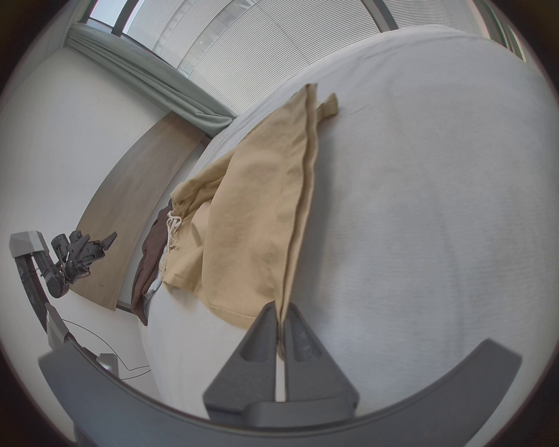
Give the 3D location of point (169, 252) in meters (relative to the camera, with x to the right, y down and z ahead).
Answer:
(-0.269, 0.069, 0.316)

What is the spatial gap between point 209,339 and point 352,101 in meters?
0.324

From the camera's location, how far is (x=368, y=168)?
0.097 metres

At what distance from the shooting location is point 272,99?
1.665 ft

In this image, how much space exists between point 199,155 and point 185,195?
3.930 ft

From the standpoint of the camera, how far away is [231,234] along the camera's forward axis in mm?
126

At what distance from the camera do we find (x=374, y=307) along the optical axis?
60mm

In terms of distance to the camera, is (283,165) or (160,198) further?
(160,198)

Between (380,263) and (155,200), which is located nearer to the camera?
(380,263)

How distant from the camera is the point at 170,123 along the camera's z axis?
36.25 inches

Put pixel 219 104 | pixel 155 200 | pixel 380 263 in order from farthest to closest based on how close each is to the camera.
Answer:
pixel 219 104 → pixel 155 200 → pixel 380 263

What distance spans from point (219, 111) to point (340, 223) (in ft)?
4.485

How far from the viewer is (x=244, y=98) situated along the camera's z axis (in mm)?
968

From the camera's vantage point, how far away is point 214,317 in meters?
0.134

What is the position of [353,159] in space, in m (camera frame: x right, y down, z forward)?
(0.061, -0.053, 0.110)

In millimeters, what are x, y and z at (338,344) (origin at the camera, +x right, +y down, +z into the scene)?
(31, 62, 62)

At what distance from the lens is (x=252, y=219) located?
0.401 ft

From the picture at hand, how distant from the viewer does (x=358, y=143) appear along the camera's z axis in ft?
0.371

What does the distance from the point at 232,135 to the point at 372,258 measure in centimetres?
67.9

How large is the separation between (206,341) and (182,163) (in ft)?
4.061

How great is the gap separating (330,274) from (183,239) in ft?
1.073

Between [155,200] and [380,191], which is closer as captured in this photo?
[380,191]

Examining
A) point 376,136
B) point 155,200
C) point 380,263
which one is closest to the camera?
point 380,263
